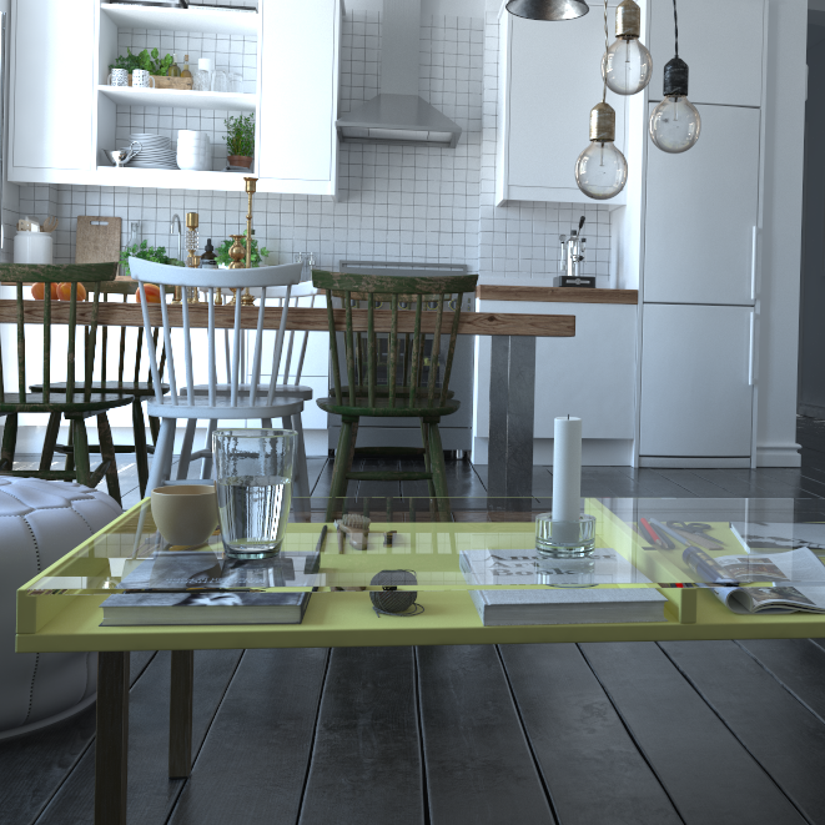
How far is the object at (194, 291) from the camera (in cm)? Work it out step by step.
Edges: (193, 255), (193, 304)
Actual size ≈ 15.1 cm
Apparent size = 304 − 255 = 49 px
Focal length ≈ 1100 px
Distance from the camera = focal length × actual size / apparent size = 1100 × 15.1 / 49 = 339.0 cm
